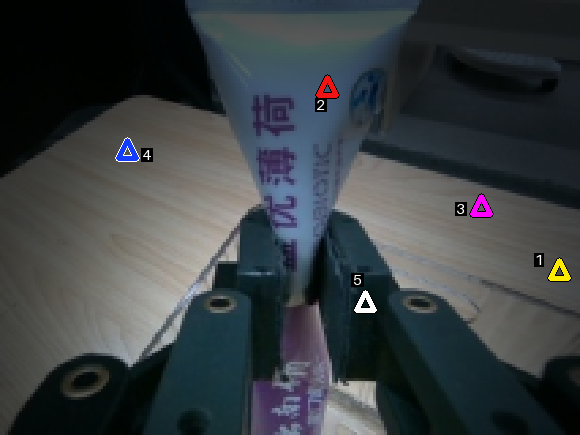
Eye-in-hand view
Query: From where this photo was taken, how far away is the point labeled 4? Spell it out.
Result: Three hundred eighty-three millimetres.
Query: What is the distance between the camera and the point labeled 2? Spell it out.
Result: Sixty-nine millimetres.
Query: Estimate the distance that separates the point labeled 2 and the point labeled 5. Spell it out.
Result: Forty-one millimetres.
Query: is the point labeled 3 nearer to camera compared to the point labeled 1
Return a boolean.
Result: False
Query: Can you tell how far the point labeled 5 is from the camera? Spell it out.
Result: Seventy-seven millimetres.
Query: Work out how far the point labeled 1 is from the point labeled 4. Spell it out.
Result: Three hundred sixty-nine millimetres.
